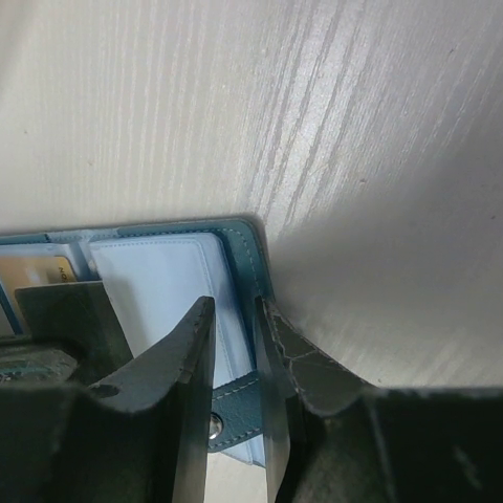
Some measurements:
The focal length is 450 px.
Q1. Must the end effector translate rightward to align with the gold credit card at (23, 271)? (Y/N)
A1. N

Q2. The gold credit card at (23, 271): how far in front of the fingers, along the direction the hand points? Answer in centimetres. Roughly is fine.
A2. 4

